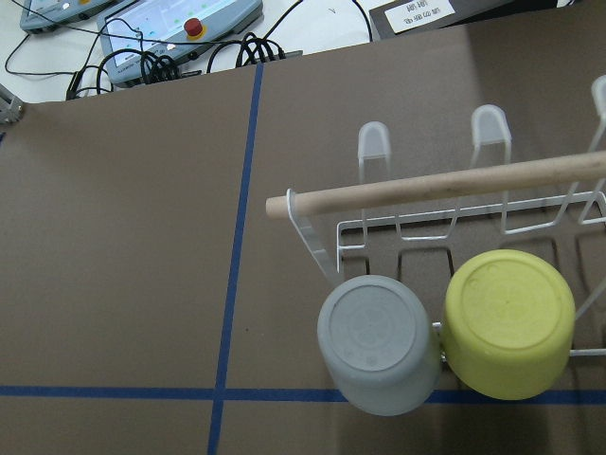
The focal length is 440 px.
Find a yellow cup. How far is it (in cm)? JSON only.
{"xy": [508, 325], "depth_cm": 20.3}
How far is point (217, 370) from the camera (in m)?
0.40
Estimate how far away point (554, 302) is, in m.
0.20
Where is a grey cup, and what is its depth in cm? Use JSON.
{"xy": [379, 344], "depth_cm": 21.6}
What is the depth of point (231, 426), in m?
0.38
